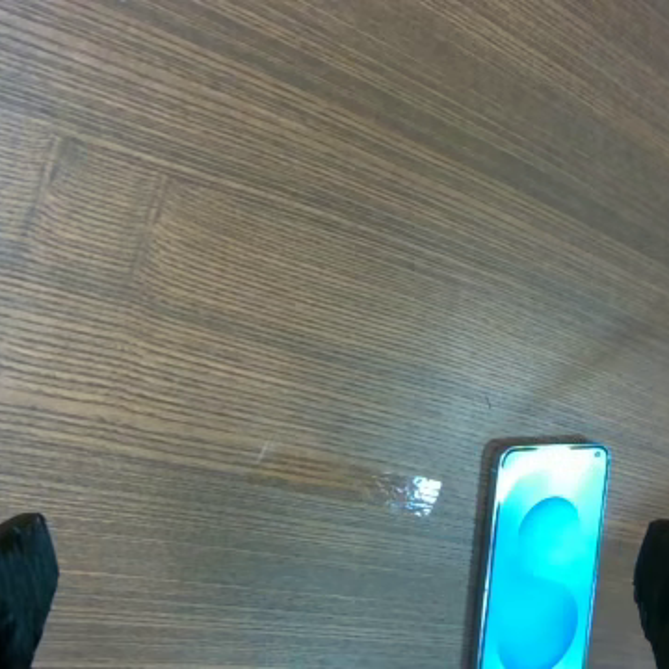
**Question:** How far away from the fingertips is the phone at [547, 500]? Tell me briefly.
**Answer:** 9.0 inches.

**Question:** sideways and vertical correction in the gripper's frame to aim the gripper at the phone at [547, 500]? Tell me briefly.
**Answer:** The gripper should go 3.8 inches right and 5.2 inches down.

